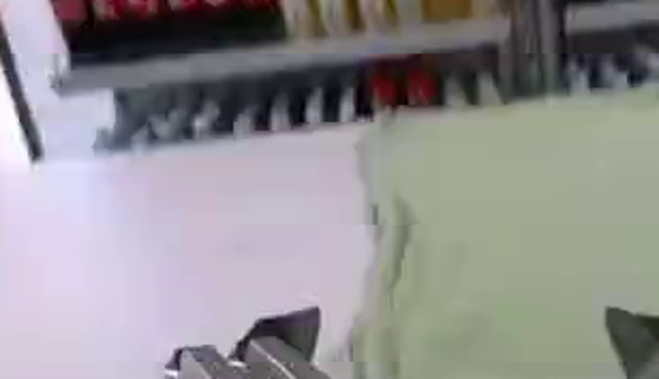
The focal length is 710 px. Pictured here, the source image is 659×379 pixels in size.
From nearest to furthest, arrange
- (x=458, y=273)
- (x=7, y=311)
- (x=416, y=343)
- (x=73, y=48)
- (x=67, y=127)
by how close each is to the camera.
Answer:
(x=416, y=343) < (x=458, y=273) < (x=7, y=311) < (x=73, y=48) < (x=67, y=127)

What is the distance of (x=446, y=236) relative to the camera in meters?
0.475

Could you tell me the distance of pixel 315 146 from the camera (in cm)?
66.2

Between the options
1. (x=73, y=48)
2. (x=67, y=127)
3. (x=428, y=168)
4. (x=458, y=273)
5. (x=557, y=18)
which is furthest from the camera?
(x=67, y=127)

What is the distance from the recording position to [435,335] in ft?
1.253

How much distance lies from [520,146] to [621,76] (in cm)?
94.6

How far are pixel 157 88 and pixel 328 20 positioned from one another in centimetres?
49.9

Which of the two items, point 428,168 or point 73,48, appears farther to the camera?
point 73,48

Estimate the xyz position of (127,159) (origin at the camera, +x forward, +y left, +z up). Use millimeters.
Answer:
(715, 192, 30)

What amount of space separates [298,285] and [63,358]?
0.137 metres

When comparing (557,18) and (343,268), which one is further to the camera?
(557,18)

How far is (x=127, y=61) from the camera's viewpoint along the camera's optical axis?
1.395 meters

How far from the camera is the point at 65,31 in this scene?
140.5cm

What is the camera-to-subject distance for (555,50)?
1.254 m

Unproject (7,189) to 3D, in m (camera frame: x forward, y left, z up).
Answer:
(0.691, 0.291, 0.001)

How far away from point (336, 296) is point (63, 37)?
1196 millimetres

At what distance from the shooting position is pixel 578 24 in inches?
51.46

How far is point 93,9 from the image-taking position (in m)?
1.381

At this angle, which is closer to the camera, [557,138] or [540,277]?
[540,277]

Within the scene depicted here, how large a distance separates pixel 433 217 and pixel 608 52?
1.223m

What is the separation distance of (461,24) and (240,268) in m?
0.980

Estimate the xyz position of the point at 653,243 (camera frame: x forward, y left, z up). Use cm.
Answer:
(41.9, -20.2, -3.4)

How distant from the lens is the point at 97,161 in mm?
721
